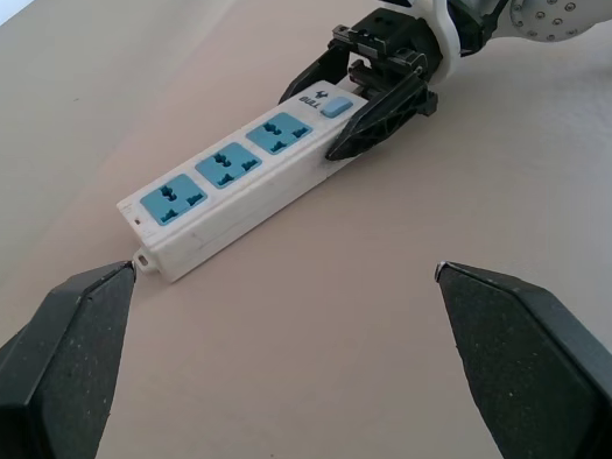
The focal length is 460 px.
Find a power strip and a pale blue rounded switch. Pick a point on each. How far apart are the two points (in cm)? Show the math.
Power strip: pixel (224, 191), depth ~ 28.3 cm
Pale blue rounded switch: pixel (340, 104), depth ~ 30.8 cm
Gap across the image ~ 9.8 cm
Depth gap = 30.8 - 28.3 = 2.5 cm
Total distance = sqrt(gap across the image**2 + depth gap**2) = sqrt(9.8**2 + 2.5**2) = 10.1 cm
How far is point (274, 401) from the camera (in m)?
0.24
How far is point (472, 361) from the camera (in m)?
0.09
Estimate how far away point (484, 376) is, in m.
0.08
